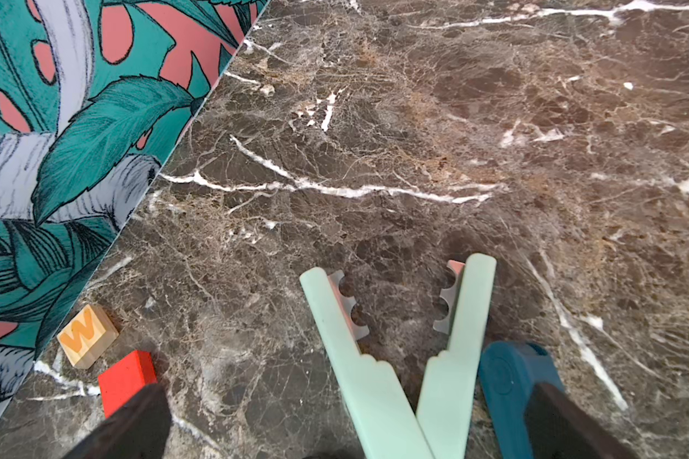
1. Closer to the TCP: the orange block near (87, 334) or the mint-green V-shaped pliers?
mint-green V-shaped pliers
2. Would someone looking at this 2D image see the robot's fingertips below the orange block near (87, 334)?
yes
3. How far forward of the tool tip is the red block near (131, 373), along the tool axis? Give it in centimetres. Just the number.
10.4
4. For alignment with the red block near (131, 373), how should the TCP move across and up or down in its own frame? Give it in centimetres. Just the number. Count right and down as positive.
(-13.9, 12.1)
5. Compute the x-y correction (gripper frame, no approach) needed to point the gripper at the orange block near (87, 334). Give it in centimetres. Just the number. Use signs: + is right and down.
(-18.2, 11.5)
